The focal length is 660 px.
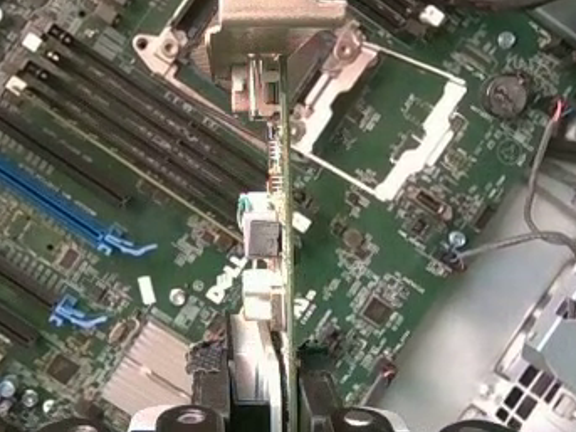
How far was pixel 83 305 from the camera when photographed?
0.318 metres

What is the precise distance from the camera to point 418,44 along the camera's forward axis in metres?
0.327

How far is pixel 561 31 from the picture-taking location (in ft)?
1.081

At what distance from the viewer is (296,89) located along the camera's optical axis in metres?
0.320

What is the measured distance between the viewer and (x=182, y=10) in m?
0.306

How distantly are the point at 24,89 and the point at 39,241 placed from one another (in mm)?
75

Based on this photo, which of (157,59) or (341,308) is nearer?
(157,59)

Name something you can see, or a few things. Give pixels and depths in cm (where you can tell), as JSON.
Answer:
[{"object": "motherboard", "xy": [24, 66], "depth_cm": 29.4}, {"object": "gpu", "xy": [281, 185]}]

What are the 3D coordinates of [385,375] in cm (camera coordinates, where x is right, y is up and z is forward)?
(4.5, -7.4, 32.0)

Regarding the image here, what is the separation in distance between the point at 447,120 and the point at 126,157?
0.138 meters

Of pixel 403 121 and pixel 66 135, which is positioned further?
pixel 403 121

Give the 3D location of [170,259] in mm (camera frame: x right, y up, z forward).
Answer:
(-58, -21, 321)

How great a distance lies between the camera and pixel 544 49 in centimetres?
33.5

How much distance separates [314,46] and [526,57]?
0.348ft

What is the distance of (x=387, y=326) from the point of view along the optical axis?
1.111ft

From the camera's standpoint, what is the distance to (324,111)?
0.313 metres

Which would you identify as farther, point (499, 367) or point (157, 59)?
point (499, 367)

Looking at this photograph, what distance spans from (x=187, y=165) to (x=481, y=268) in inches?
6.43
